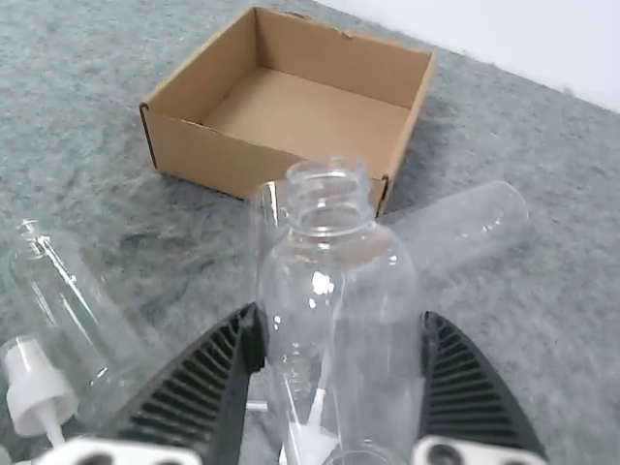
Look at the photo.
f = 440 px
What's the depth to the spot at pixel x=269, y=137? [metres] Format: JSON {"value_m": 0.320}
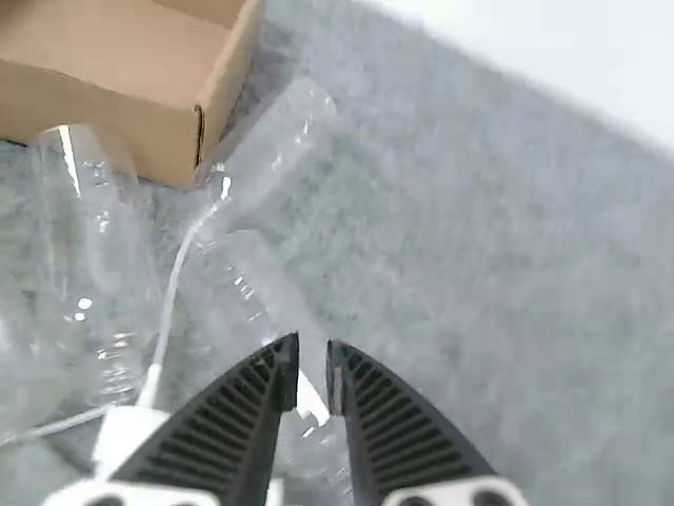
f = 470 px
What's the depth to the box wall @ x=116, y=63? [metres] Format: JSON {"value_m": 0.266}
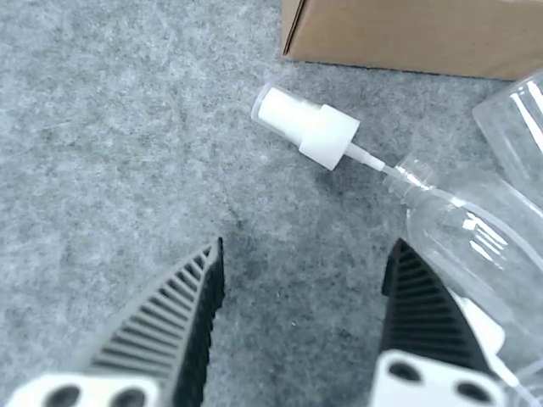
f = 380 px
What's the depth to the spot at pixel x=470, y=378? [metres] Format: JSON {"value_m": 0.069}
